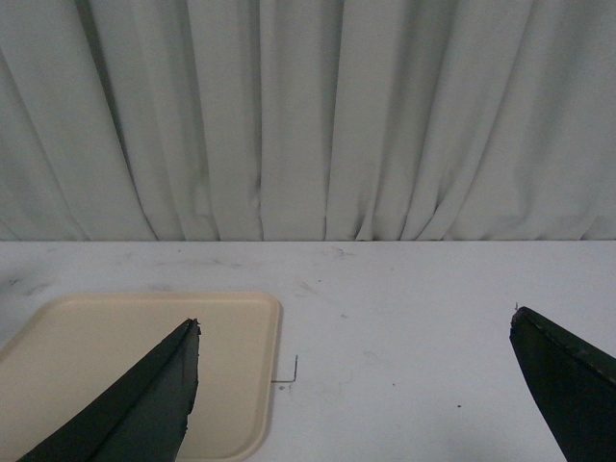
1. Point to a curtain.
x=308, y=115
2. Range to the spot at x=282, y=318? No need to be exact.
about 48 cm
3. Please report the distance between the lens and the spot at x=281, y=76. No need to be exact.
about 47 cm
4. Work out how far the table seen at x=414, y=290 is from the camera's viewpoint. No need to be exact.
about 52 cm
